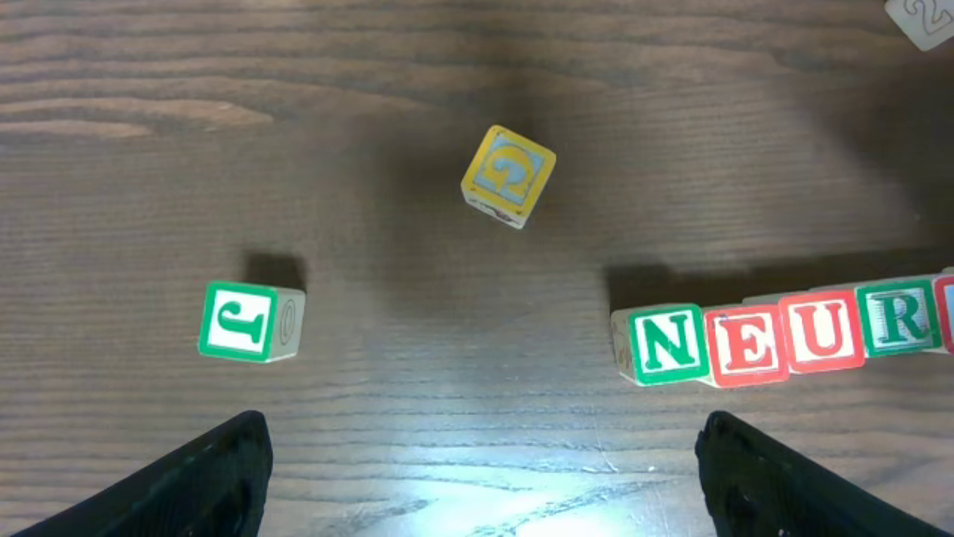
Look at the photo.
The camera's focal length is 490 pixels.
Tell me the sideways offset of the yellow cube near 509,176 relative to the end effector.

Right 0.012m.

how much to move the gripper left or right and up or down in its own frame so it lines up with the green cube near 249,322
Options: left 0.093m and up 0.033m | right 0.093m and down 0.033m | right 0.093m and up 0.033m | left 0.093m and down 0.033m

left 0.093m and down 0.033m

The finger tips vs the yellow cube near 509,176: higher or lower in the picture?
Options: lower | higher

lower

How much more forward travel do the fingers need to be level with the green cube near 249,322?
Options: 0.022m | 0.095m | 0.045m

0.095m

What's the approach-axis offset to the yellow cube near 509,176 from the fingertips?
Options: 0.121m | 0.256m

0.121m

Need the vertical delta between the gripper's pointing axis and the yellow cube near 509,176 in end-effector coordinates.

Up 0.020m.

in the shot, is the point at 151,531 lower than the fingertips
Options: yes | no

yes

